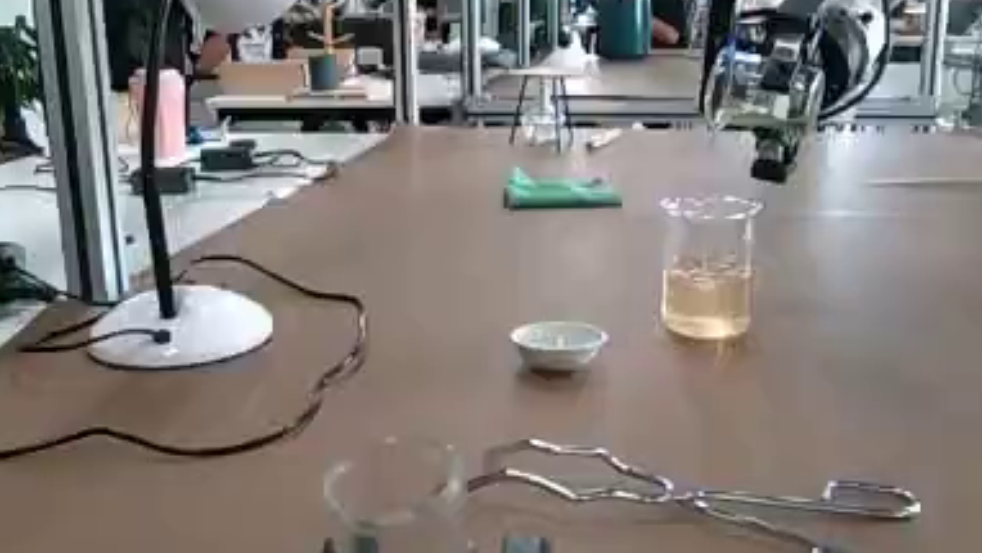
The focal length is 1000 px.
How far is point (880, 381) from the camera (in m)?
0.674
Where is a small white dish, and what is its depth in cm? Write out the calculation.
Location: (548, 345)
Edges: (517, 347), (602, 347)
Size in the image = 602 - 517 = 85 px
Real size: about 5.8 cm
Depth = focal length * real size / size in the image = 1000 * 5.8 / 85 = 68.2 cm
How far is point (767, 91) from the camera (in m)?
0.769
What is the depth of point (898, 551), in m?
0.466
